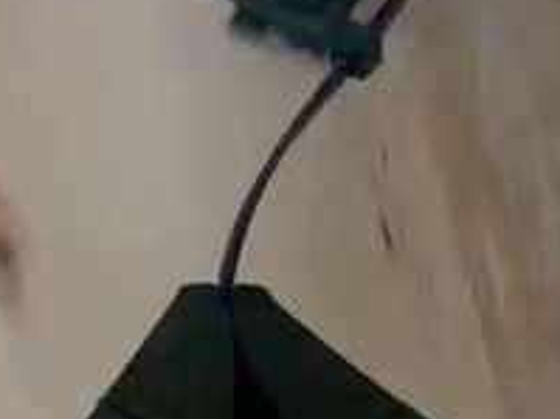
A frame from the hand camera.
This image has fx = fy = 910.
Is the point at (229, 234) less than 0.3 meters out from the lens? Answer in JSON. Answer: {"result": true}
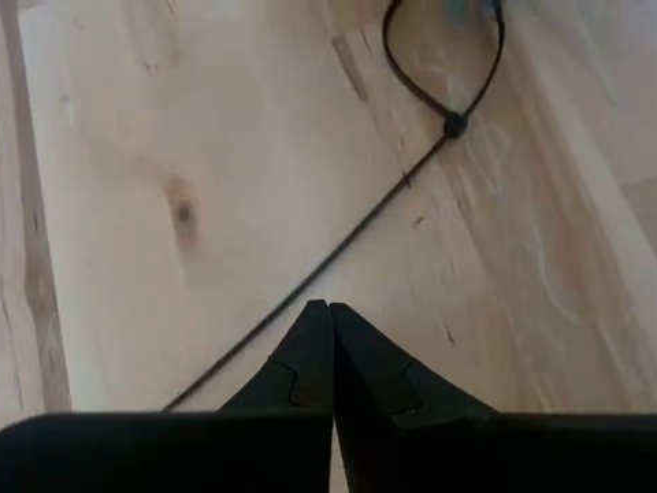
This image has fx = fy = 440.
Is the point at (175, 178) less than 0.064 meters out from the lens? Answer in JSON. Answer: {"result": false}
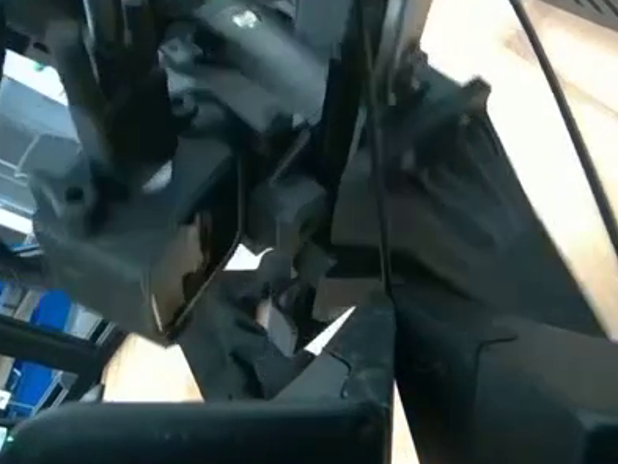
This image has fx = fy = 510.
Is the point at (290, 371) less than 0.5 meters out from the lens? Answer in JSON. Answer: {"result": true}
